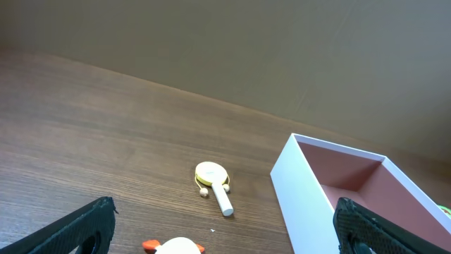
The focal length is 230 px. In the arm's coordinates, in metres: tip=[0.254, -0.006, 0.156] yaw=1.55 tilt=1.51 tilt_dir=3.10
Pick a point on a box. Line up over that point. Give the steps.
Box: at (323, 171)
Spot straight below the gripper: below the picture
Gap right in the picture ≈ 0.221 m
Gap up in the picture ≈ 0.249 m
Picture right, in the arm's axes = (cos(yaw), sin(yaw)) = (cos(1.55), sin(1.55)) = (0.021, 1.000)
Picture up, in the arm's axes = (-sin(yaw), cos(yaw)) = (-1.000, 0.021)
Move = gap right · picture right + gap up · picture up = 0.221 · (0.021, 1.000) + 0.249 · (-1.000, 0.021) = (-0.244, 0.226) m
Target = tip + move = (0.254, -0.006) + (-0.244, 0.226) = (0.010, 0.220) m
Length of the move = √((-0.244)² + 0.226²) = 0.333 m
Lined up before the move (within 0.02 m)? 0.333 ≥ 0.02, so no
